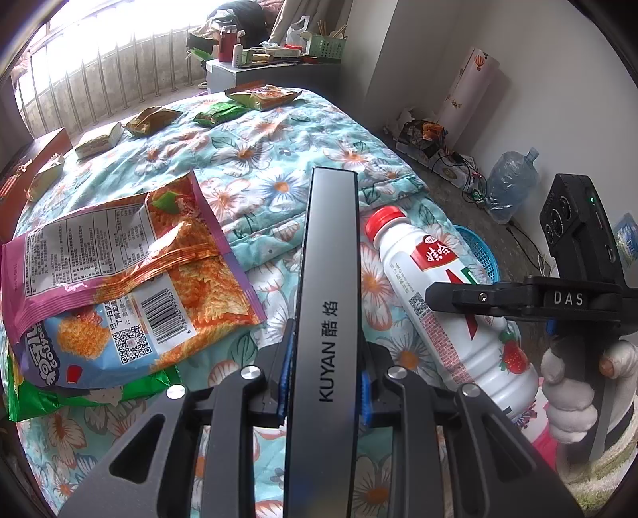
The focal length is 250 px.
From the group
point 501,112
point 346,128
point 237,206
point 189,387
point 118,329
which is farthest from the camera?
point 501,112

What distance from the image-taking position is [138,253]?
5.70 inches

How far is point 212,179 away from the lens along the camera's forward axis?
0.220 m

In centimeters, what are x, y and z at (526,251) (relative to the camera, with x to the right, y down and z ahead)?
(123.4, -10.0, 107.4)

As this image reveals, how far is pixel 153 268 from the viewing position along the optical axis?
0.142 meters

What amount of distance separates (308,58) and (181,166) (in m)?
1.002

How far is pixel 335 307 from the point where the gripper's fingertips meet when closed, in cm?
4.8

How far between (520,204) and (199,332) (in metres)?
1.552

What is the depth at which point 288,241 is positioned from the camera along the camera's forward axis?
0.201 meters

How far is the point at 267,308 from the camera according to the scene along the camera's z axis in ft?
0.574

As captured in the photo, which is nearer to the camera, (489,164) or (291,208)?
(291,208)

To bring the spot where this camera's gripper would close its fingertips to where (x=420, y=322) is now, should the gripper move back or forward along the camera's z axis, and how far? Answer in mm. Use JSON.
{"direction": "forward", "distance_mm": 26}

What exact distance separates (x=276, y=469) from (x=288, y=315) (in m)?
0.112

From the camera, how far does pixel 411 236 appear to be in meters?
0.181

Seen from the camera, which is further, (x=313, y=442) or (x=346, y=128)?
(x=346, y=128)

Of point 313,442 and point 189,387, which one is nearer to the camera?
point 313,442

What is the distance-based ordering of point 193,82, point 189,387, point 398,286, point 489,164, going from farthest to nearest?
point 193,82 → point 489,164 → point 398,286 → point 189,387

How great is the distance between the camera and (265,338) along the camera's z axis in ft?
0.539

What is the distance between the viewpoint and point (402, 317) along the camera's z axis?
0.617ft

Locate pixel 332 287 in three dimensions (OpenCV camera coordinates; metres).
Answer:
(0.005, 0.007, 0.090)

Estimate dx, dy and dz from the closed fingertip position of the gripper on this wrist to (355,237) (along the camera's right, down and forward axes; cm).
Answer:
(1.5, -4.7, -2.9)

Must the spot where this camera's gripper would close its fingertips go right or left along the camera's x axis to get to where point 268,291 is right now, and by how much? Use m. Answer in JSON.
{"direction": "left", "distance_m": 0.038}

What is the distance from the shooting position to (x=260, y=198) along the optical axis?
211mm

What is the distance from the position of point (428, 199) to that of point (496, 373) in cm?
22.5

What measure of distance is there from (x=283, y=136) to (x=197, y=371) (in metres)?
0.268

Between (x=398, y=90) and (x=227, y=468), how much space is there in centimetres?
158.1

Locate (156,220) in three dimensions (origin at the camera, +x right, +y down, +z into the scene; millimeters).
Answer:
(-125, -36, 156)
